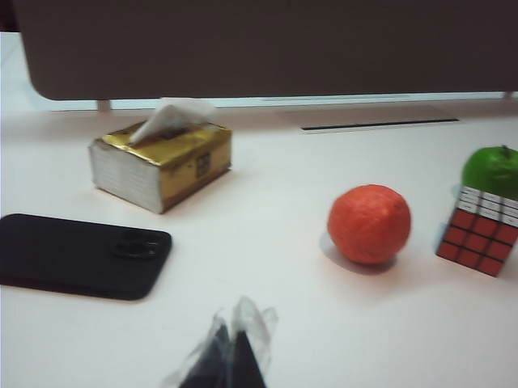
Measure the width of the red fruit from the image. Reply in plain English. I'd say 2.8 inches.
